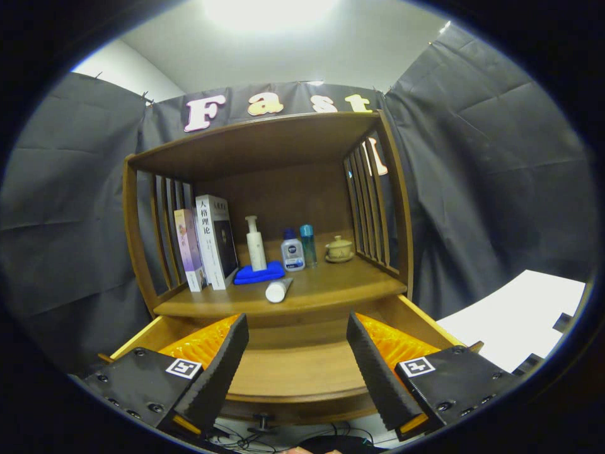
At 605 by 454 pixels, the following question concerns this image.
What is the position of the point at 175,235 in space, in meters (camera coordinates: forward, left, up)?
(0.479, 0.340, -0.023)

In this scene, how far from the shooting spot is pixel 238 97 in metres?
1.152

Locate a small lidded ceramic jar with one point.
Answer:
(339, 249)

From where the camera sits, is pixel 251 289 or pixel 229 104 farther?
pixel 229 104

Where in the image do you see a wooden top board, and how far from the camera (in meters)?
(265, 139), 0.409 meters

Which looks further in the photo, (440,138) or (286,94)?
(286,94)

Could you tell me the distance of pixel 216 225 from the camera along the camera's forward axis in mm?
490

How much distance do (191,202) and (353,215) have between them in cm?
54.7

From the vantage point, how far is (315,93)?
125.6cm

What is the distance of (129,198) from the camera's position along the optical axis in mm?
313

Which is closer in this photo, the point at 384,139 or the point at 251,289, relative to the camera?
the point at 384,139

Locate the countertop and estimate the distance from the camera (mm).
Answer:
(328, 292), 389 mm

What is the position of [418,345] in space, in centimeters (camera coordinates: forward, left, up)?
(8.1, -6.4, -7.3)

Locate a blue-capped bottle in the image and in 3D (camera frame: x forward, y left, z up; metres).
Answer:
[292,251], at (0.569, 0.027, -0.077)

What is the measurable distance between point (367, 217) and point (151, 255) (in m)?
0.981

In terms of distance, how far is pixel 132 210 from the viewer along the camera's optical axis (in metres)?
0.321

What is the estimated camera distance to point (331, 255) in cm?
60.1

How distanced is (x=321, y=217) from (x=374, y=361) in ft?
2.010

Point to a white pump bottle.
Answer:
(255, 243)

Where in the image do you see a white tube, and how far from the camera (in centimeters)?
(278, 290), 36.3 centimeters

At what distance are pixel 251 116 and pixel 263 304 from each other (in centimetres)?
130.0

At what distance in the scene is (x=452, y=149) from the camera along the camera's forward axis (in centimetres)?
86.7

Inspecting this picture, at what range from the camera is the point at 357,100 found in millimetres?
1303
